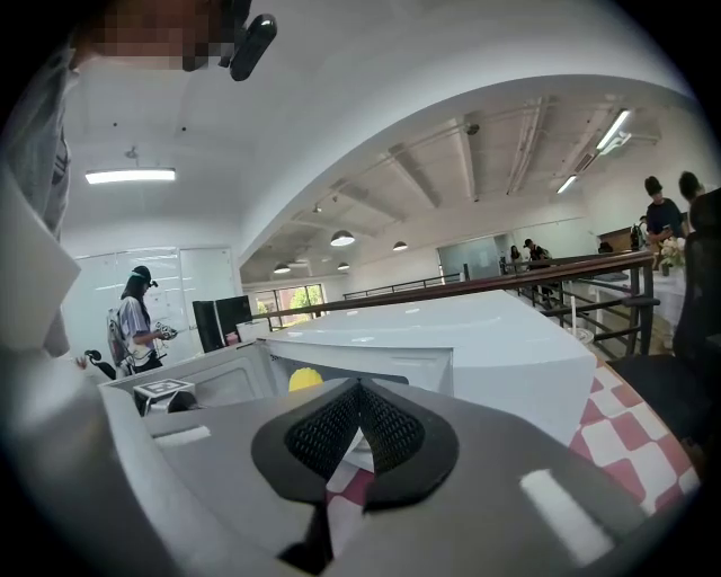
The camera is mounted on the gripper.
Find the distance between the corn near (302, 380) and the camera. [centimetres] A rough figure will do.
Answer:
About 21 cm
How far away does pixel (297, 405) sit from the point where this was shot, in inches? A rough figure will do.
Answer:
About 3 in
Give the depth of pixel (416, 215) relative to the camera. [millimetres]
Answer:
About 4725 mm
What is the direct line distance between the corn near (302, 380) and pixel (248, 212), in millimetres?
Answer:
About 3164 mm
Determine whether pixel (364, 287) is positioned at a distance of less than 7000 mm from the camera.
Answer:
Yes
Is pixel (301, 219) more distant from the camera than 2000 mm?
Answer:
Yes
